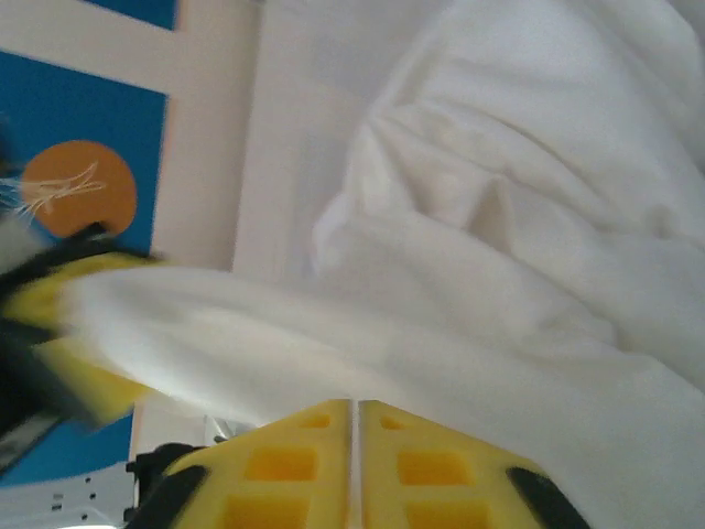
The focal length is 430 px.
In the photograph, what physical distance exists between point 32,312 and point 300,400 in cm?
9.7

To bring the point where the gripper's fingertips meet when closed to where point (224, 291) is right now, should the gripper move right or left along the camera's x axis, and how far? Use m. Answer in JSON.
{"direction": "left", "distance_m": 0.043}

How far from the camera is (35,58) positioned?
0.644 metres

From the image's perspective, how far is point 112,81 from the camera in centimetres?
69.4

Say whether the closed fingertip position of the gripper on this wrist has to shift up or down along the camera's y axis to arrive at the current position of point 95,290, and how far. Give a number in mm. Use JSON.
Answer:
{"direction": "up", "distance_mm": 25}

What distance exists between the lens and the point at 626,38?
0.198 metres

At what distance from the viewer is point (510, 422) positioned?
0.132 meters

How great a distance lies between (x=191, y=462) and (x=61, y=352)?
9.8cm

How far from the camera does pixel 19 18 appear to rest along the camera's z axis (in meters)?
0.632

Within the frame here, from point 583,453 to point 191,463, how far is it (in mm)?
122

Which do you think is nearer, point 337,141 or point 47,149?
point 337,141

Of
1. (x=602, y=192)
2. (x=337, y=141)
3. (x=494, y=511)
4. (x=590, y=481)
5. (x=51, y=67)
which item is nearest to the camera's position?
(x=494, y=511)

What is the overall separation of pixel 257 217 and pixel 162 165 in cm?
22.2

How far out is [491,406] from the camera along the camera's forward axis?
0.132 metres

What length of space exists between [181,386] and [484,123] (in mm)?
174

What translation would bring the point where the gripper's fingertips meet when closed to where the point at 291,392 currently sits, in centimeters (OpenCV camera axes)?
(-1.9, 0.6, 3.8)

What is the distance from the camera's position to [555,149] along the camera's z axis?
0.627 feet

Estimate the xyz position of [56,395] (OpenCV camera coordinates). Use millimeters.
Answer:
(-102, 45, 148)

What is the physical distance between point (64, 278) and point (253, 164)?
1.855ft

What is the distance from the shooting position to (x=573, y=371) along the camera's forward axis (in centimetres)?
14.1

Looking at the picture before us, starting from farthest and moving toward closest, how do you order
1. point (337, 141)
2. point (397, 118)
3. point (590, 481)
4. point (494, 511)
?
point (337, 141) > point (397, 118) > point (590, 481) > point (494, 511)

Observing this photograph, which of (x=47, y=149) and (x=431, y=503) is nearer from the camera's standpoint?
(x=431, y=503)

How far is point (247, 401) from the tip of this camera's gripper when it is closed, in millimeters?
50

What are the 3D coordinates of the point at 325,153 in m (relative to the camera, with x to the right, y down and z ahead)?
(-0.027, -0.120, 0.467)

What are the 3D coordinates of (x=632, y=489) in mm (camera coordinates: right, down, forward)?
(88, 70, 134)

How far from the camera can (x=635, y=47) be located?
0.194 m

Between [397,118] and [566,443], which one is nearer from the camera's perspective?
[566,443]
